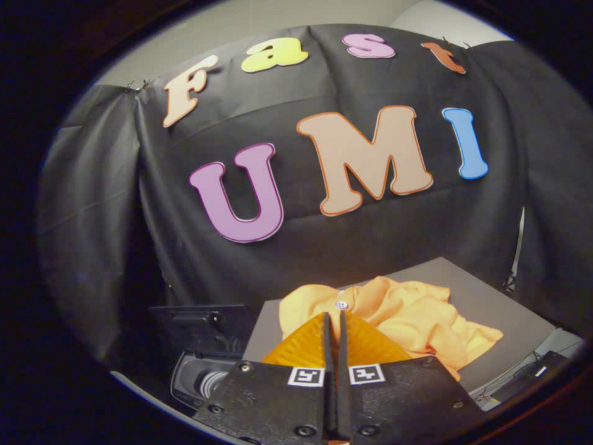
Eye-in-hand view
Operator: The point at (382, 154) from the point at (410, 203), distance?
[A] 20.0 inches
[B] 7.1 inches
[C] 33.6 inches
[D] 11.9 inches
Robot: [B]
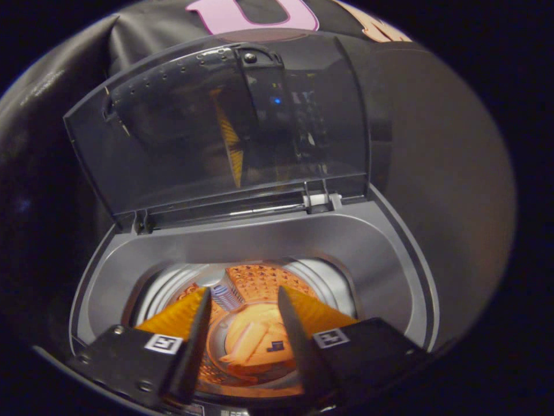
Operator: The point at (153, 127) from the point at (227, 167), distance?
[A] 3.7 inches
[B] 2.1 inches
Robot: [A]
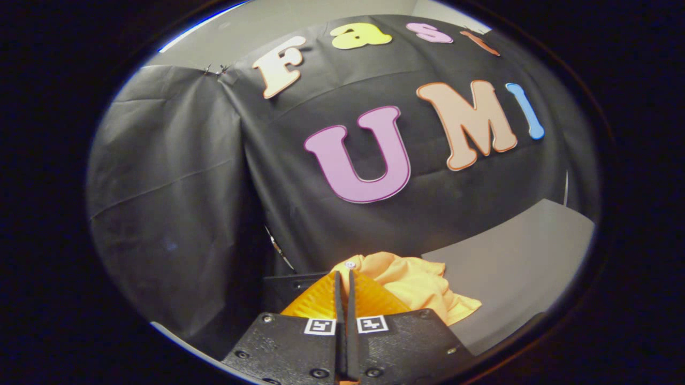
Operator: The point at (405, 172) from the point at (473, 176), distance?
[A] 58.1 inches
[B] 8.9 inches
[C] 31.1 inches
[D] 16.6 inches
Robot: [B]
